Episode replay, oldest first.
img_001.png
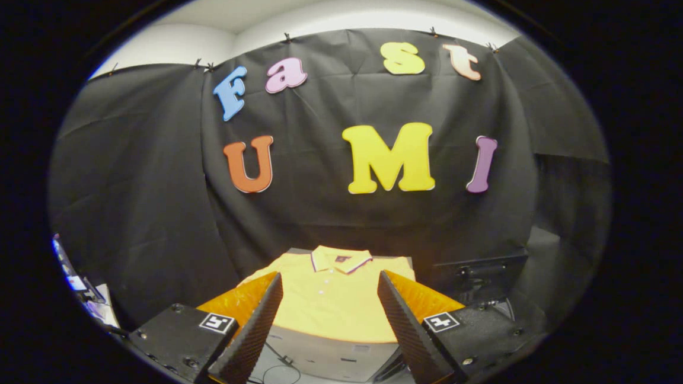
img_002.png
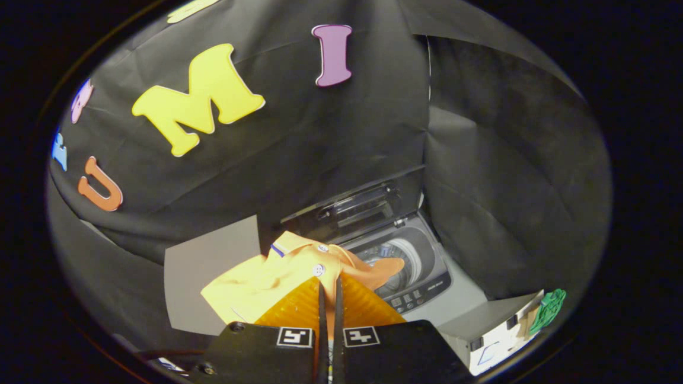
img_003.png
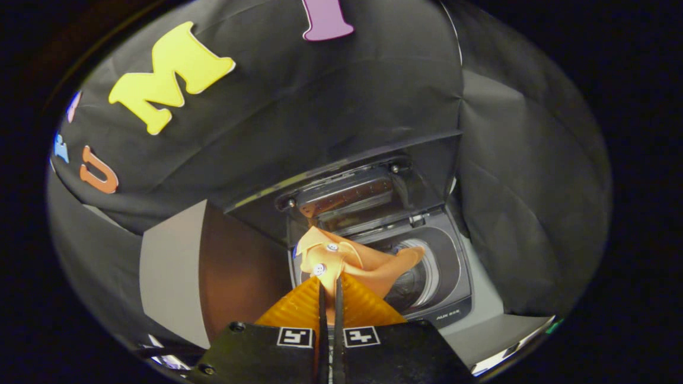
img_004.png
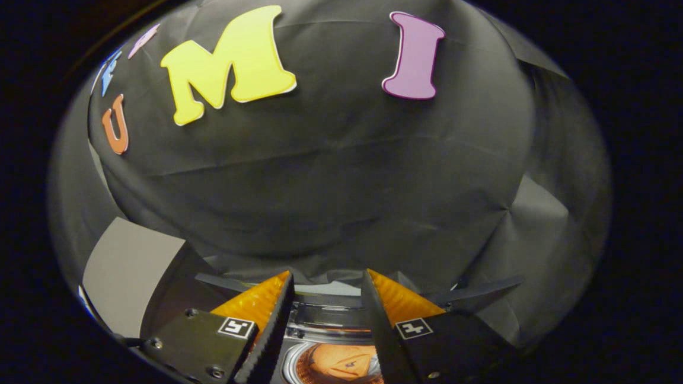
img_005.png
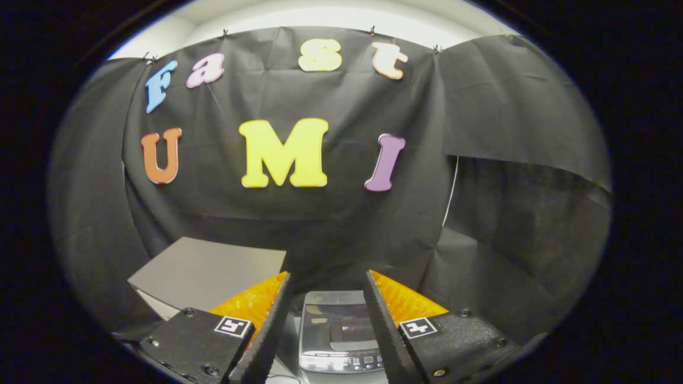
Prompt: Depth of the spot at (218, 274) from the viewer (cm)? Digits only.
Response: 33.2

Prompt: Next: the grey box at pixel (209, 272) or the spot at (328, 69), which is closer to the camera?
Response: grey box at pixel (209, 272)

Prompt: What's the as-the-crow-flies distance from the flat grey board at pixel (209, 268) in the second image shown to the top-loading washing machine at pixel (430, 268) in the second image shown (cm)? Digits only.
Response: 58.7

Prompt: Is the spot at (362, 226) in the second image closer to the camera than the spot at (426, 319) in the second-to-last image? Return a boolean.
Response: false

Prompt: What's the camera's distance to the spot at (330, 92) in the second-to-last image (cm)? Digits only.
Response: 33.8

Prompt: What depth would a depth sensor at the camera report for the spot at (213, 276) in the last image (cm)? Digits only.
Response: 31.9

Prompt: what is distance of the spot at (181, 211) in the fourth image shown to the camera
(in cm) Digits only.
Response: 58.4

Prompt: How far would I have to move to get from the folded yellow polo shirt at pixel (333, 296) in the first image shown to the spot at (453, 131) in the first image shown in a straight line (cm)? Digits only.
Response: 77.4

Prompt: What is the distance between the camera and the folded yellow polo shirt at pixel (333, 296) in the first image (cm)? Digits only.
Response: 33.0

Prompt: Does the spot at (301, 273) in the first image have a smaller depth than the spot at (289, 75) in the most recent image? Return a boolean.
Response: true

